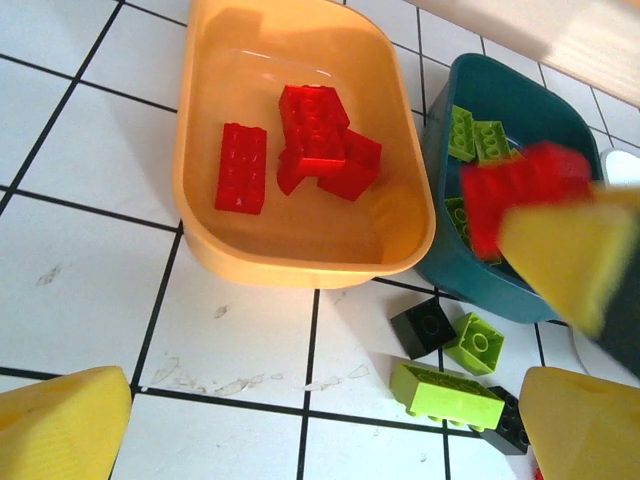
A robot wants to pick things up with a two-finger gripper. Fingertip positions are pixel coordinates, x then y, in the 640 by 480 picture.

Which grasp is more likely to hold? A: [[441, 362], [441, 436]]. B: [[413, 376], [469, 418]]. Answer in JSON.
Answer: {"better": "A", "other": "too_narrow"}

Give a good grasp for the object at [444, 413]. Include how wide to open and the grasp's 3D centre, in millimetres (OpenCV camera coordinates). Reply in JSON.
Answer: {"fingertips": [[430, 458], [437, 342]], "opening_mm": 75, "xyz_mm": [78, 103, 264]}

